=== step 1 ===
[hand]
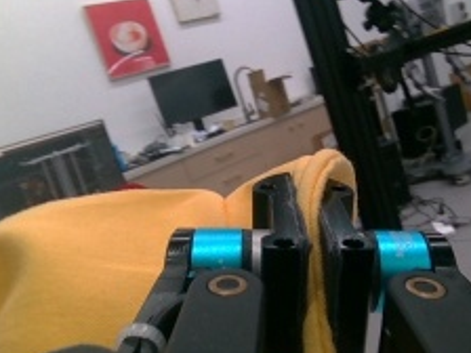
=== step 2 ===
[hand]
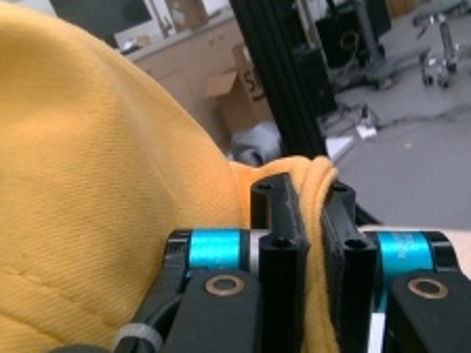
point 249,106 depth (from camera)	2.81 m
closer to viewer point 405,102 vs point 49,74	Point 49,74
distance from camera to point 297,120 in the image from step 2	1.20 m
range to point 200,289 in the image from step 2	0.07 m
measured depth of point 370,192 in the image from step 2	1.93 m
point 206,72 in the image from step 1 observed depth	3.36 m
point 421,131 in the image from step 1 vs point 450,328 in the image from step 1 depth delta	3.44 m
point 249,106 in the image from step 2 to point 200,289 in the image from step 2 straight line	2.78 m
